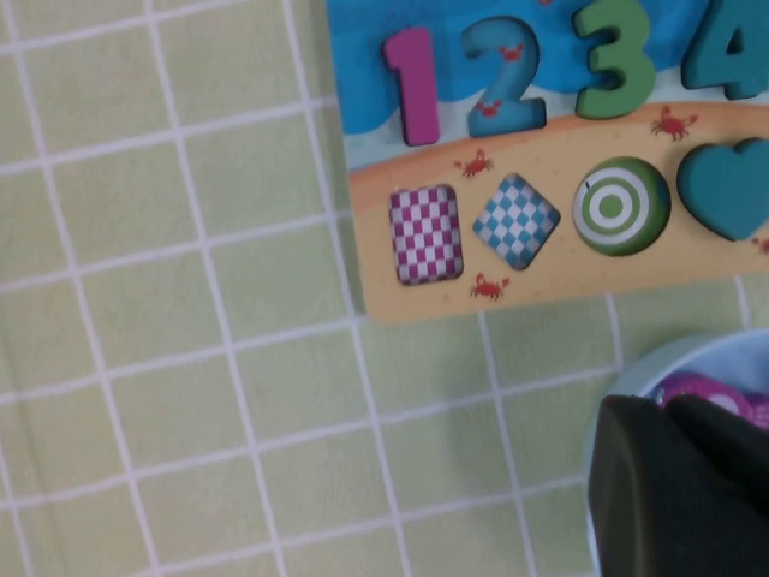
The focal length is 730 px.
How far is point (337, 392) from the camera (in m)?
0.263
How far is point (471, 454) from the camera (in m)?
0.266
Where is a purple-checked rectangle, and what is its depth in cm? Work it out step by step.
Pixel: (425, 233)
Endpoints: (420, 188), (431, 282)
Size in the image = sqrt((431 - 420)^2 + (282 - 188)^2) = 95 px
Real size: about 3.3 cm
Depth = focal length * real size / size in the image = 730 * 3.3 / 95 = 25.4 cm
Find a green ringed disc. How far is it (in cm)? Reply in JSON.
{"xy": [621, 206], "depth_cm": 25.5}
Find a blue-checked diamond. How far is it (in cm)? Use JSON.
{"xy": [516, 220], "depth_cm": 25.4}
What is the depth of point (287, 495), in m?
0.269
